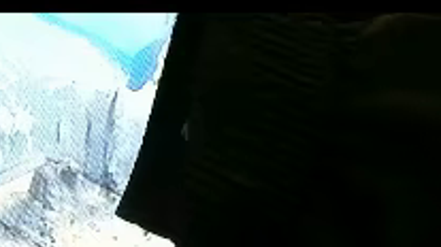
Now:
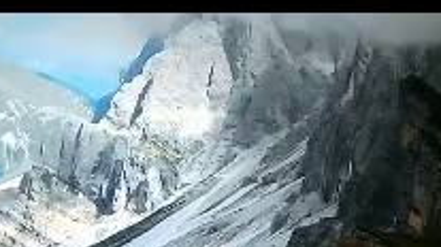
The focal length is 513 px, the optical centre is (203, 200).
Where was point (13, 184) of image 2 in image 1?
[18, 186]
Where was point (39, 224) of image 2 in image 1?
[62, 244]
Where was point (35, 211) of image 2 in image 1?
[55, 225]
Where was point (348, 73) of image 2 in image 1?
out of view
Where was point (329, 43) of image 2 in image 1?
out of view
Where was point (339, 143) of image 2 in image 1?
out of view
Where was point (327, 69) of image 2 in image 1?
out of view
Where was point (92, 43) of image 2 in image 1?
out of view
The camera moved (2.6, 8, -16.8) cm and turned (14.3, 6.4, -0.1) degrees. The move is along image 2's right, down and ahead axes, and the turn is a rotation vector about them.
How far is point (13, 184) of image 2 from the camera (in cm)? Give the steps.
Same point in image 1: (18, 186)
Lens distortion: small
Corrected for the turn = (18, 186) rotated by (-14.3, -6.4, 0.1) degrees = (-56, 318)
Parallax in y = 318 - 184 = 134 px
Pixels from centre = 318 - 200 = 118 px
Depth = (focal length * move down - pixels from centre * move ahead) / parallax = (513 * 8 - 118 * (-16.8)) / 134 = (4104 - (-1982.4)) / 134 = 6086.4 / 134 = 45.4 cm
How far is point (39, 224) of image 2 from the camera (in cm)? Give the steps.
Same point in image 1: (62, 244)
Lens distortion: small
Corrected for the turn = (62, 244) rotated by (-14.3, -6.4, 0.1) degrees = (-12, 383)
Parallax in y = 383 - 224 = 159 px
Pixels from centre = 383 - 200 = 183 px
Depth = (focal length * move down - pixels from centre * move ahead) / parallax = (513 * 8 - 183 * (-16.8)) / 159 = (4104 - (-3074.4)) / 159 = 7178.4 / 159 = 45.1 cm
